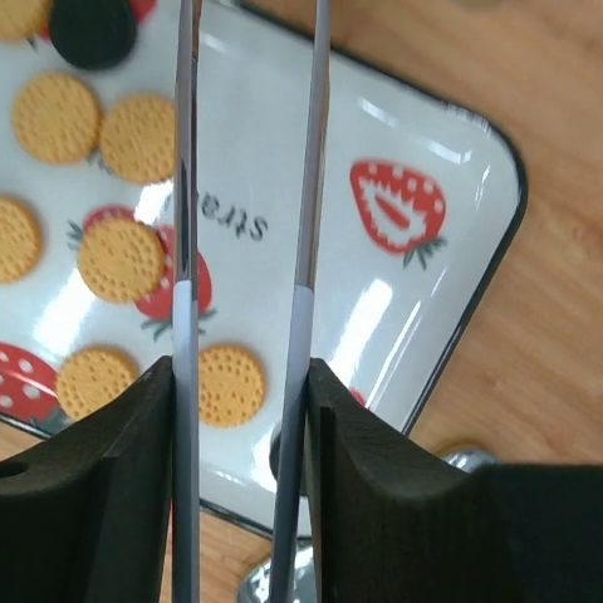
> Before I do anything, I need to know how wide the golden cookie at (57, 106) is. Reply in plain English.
The golden cookie at (57, 106): about 4.9 centimetres.
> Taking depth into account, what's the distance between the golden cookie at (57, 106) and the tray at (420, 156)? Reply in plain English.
It's about 19.8 centimetres.
